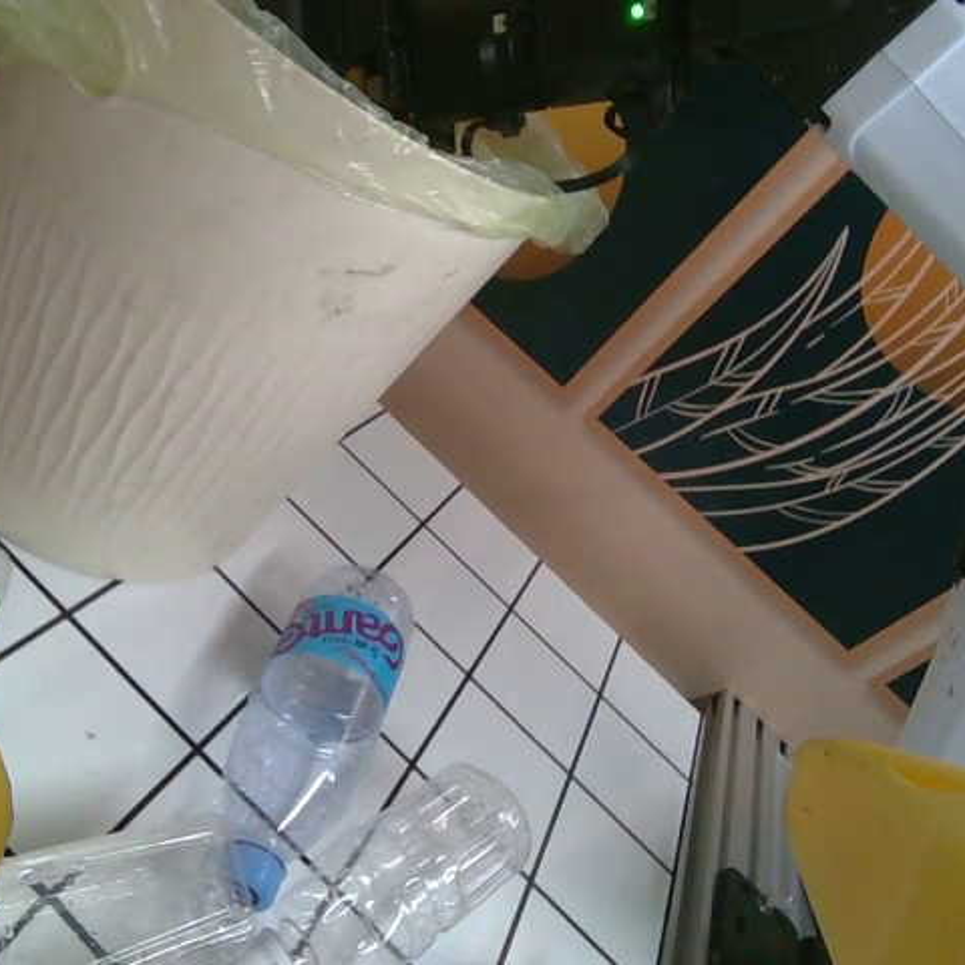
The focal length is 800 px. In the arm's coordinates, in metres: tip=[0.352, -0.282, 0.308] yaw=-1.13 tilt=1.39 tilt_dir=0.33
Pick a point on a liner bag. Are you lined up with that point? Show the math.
Liner bag: at (352, 125)
Spot straight below the gripper: below the picture
Offset right in the picture ≈ -0.021 m
Offset up in the picture ≈ 0.225 m
Picture right, in the arm's axes = (cos(yaw), sin(yaw)) = (cos(-1.13), sin(-1.13)) = (0.427, -0.904)
Picture up, in the arm's axes = (-sin(yaw), cos(yaw)) = (0.904, 0.427)
Move = offset right × picture right + offset up × picture up = -0.021 × (0.427, -0.904) + 0.225 × (0.904, 0.427) = (0.194, 0.115) m
New position = tip + move = (0.352, -0.282) + (0.194, 0.115) = (0.546, -0.167) m
Length of the move = √(0.194² + 0.115²) = 0.226 m
Lined up (within 0.02 m)? 0.226 ≥ 0.02, so no
